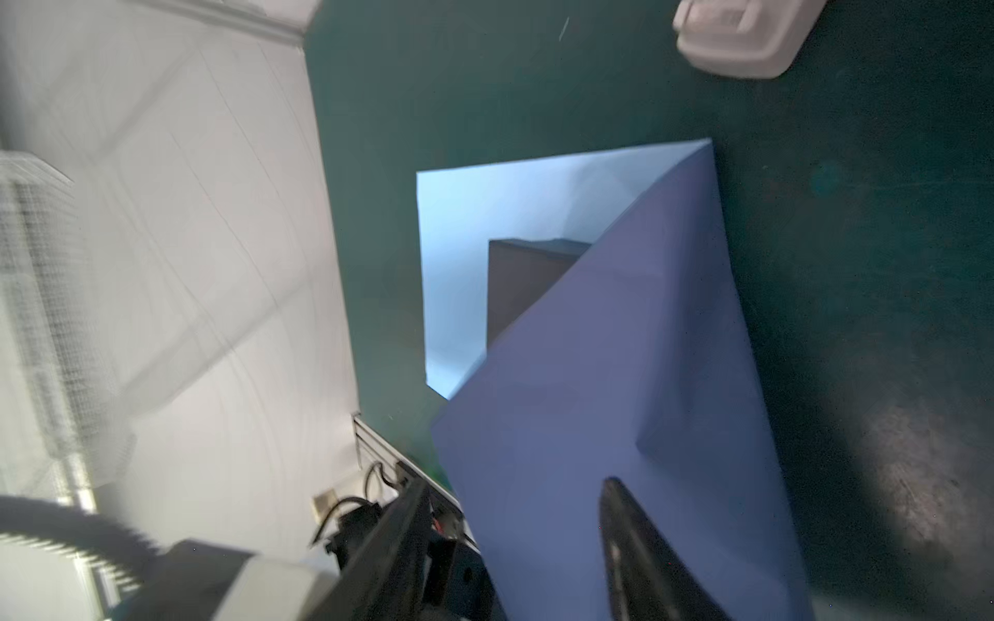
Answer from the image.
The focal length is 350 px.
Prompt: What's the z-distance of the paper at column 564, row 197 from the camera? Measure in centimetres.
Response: 27.6 centimeters

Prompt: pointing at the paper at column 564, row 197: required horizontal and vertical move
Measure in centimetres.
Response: Right 4.8 centimeters / up 3.1 centimeters

